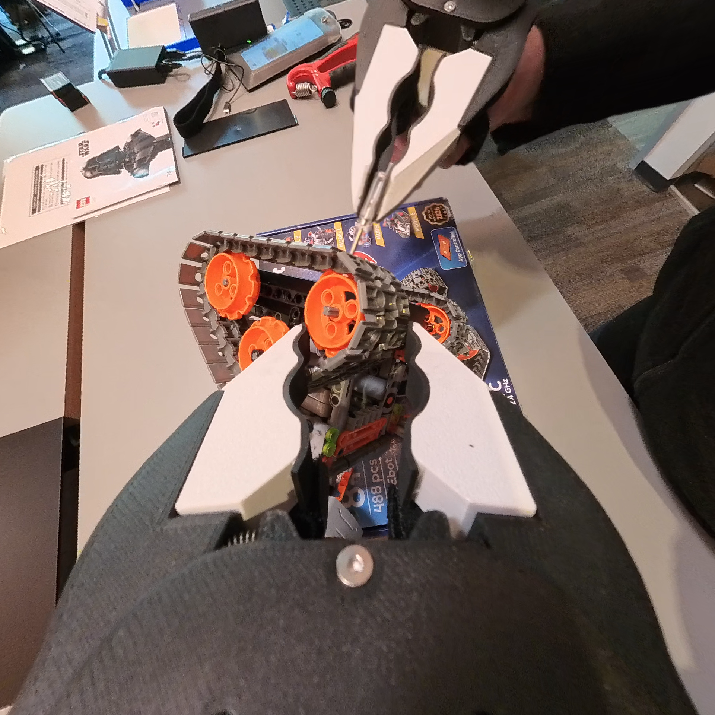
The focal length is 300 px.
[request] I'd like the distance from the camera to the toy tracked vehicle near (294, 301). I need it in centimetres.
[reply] 15.8 centimetres
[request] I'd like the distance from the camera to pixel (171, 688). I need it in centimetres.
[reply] 3.8 centimetres
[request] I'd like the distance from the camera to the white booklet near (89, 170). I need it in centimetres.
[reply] 50.3 centimetres
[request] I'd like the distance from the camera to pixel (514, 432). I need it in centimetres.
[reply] 7.8 centimetres
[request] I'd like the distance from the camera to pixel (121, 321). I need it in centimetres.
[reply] 39.4 centimetres
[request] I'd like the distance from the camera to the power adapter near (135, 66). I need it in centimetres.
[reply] 55.2 centimetres
